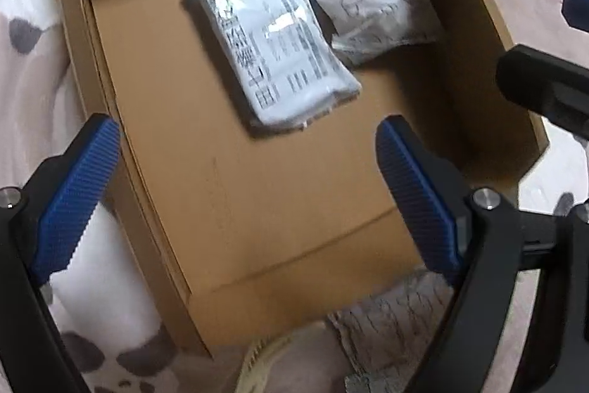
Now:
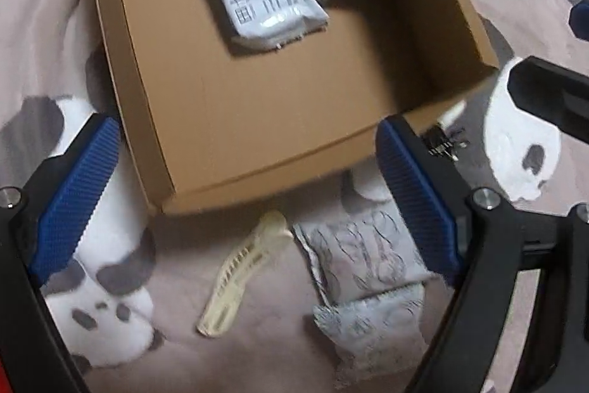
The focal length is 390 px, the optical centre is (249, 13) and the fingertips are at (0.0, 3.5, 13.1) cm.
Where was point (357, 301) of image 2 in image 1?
[387, 367]
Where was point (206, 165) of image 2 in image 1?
[227, 260]
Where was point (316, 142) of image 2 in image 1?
[348, 225]
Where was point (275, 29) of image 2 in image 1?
[302, 109]
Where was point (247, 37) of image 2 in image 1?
[270, 122]
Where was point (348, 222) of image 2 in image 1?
[381, 302]
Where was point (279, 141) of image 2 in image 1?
[308, 229]
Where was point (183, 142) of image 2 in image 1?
[199, 238]
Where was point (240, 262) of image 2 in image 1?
[267, 345]
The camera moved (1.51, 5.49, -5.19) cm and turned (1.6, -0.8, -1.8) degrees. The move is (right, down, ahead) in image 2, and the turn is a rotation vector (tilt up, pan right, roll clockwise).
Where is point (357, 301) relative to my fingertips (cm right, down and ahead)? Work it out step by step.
In image 1: (387, 367)
Lens distortion: too large to triangulate
Depth: about 23.2 cm
Right of the camera: about 8.3 cm
Down from the camera: about 22.3 cm
From the fingertips = (right, down, depth) - fingertips = (8.3, 22.3, 23.2) - (0.0, 3.5, 13.1) = (8.3, 18.8, 10.1) cm
Between the fingers? no
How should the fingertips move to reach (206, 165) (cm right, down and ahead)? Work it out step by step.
In image 1: (227, 260)
Lens distortion: too large to triangulate
Depth: about 26.1 cm
Right of the camera: about -3.1 cm
Down from the camera: about 10.8 cm
From the fingertips = (right, down, depth) - fingertips = (-3.1, 10.8, 26.1) - (0.0, 3.5, 13.1) = (-3.1, 7.3, 13.0) cm
Between the fingers? no
